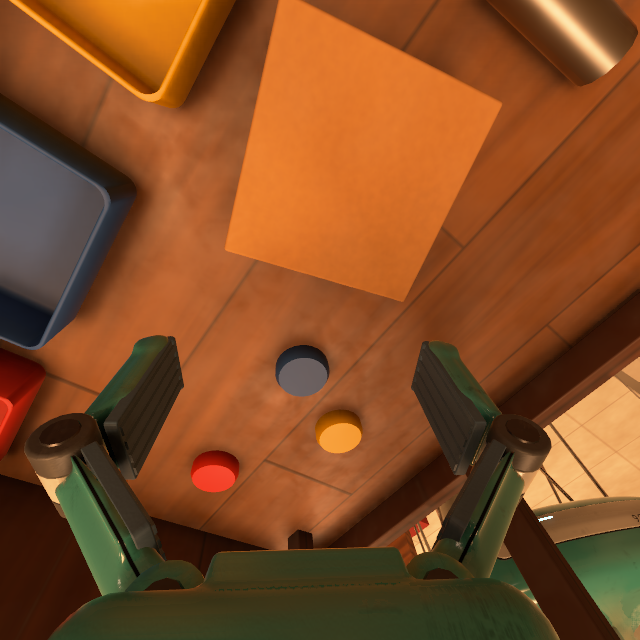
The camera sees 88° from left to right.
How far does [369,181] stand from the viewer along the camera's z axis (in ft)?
0.59

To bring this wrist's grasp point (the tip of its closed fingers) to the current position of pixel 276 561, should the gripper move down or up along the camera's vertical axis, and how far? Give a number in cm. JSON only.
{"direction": "down", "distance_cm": 2.2}

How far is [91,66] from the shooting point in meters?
0.19

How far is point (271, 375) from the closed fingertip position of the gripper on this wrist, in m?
0.18

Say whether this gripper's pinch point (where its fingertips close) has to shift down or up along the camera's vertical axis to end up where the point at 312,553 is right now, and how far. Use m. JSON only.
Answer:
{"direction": "down", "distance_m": 0.022}

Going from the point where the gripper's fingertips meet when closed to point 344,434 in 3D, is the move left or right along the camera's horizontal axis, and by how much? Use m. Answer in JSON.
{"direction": "right", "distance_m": 0.033}

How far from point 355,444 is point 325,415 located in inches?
1.80

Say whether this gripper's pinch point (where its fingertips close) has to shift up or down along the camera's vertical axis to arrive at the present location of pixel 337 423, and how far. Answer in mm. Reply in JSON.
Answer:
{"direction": "down", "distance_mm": 86}

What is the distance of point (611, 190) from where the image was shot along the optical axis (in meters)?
0.26

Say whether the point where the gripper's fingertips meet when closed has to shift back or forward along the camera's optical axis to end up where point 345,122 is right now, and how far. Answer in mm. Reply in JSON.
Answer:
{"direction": "forward", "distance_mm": 31}

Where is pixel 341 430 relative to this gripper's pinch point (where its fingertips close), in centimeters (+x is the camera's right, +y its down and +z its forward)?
(3.0, 9.5, 19.8)

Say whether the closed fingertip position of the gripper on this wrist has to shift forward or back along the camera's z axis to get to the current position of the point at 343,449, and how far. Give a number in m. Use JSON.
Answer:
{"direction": "forward", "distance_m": 0.212}

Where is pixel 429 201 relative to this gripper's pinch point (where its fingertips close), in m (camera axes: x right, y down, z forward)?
(0.071, -0.086, 0.054)

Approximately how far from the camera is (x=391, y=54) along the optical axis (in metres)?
0.15

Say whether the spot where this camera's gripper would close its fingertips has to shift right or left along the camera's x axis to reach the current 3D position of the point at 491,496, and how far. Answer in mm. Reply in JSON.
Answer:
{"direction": "right", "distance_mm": 47}

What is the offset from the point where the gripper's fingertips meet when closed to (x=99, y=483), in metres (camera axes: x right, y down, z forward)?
(-0.041, 0.019, -0.062)

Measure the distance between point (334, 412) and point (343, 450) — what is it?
4.6cm

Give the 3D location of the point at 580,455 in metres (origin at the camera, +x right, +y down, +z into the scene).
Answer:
(1.461, 0.760, 1.839)

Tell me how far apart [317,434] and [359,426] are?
44 mm

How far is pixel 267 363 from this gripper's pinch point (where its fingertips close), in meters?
0.17
